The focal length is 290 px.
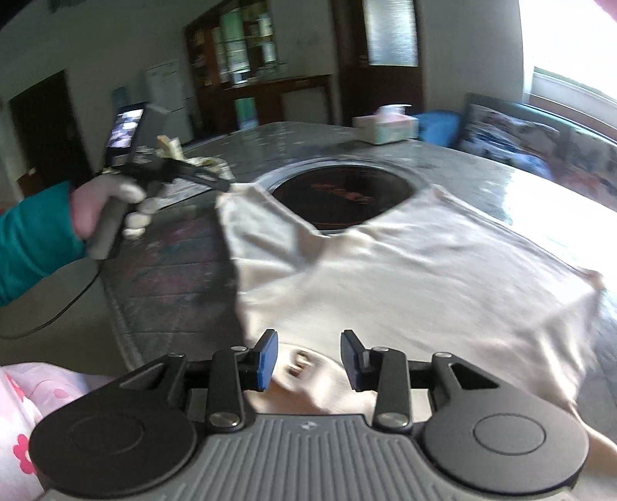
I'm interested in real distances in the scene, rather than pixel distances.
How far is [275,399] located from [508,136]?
1804 mm

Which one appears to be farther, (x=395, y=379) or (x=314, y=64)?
(x=314, y=64)

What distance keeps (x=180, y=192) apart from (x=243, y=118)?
3721 mm

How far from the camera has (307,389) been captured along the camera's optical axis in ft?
0.555

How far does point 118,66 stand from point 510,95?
15.354 feet

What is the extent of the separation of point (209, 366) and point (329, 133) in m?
0.722

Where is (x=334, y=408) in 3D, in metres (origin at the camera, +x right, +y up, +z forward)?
(0.016, -0.085, 0.158)

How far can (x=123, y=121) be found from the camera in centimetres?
24.0

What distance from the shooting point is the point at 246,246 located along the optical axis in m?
0.328

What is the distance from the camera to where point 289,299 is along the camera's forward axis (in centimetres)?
23.8

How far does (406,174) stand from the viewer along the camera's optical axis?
0.451 m

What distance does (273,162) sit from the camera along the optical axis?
560mm

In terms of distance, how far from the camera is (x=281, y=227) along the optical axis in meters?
0.357

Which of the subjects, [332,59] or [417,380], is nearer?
[417,380]

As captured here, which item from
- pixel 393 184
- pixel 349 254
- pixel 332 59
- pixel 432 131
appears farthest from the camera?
pixel 332 59

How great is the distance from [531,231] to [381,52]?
2.535 m

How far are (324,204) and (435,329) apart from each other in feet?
0.812

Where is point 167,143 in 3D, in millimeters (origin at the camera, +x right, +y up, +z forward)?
(-297, 261, 519)

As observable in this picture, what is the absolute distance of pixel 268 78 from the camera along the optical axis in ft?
7.544

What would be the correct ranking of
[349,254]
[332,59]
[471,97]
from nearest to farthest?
1. [349,254]
2. [471,97]
3. [332,59]

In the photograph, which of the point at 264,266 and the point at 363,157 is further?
the point at 363,157

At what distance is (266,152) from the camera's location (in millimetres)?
626

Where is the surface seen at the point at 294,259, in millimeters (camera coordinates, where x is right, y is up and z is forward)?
(-13, 7, 300)
